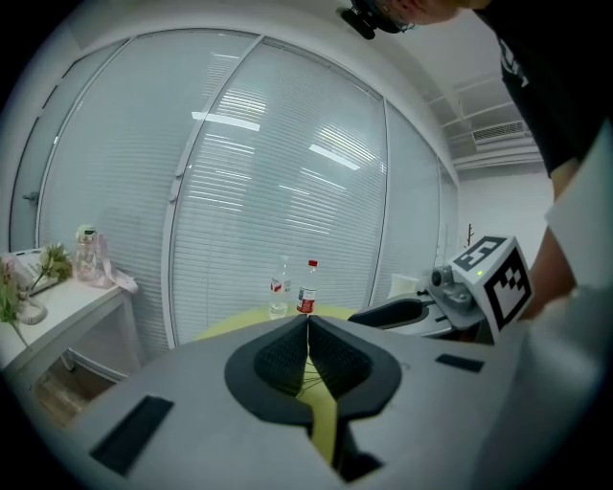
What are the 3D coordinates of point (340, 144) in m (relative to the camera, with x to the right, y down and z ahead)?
(0.194, -0.573, 0.728)

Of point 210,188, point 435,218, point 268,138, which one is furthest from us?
point 435,218

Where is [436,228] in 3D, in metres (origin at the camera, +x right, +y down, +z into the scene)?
(1.456, -0.167, 1.303)

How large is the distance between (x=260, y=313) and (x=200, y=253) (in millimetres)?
339

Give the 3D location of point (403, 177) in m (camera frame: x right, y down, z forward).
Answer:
(0.781, -0.530, 0.979)

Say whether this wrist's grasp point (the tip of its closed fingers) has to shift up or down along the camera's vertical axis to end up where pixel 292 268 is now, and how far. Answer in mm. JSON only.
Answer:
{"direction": "down", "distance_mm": 67}

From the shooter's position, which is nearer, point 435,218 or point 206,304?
point 206,304

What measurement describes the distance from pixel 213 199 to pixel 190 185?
11.5cm

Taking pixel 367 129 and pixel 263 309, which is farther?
pixel 367 129

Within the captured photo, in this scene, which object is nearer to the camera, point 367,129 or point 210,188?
point 210,188

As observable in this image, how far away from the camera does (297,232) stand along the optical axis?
669 millimetres

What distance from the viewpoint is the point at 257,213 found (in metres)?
0.588

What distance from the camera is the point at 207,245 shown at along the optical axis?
1.690 ft

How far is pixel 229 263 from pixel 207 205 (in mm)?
255

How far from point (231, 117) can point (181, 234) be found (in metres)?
0.562

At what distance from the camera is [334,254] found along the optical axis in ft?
2.505

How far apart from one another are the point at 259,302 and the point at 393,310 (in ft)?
1.950

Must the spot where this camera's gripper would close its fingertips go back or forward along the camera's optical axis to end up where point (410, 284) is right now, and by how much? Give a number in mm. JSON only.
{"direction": "forward", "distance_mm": 234}

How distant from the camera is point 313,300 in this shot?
1.730ft

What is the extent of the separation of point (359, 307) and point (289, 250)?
62.9 cm

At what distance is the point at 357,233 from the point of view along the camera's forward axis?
0.819 metres

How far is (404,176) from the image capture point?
984 millimetres

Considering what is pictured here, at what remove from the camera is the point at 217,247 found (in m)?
0.533

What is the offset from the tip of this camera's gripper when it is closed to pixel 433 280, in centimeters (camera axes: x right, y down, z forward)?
(14.6, -0.7, 3.0)

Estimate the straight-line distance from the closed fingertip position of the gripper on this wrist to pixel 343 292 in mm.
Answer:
771

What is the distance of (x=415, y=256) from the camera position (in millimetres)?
1113

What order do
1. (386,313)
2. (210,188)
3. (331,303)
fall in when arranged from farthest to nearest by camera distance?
(331,303)
(210,188)
(386,313)
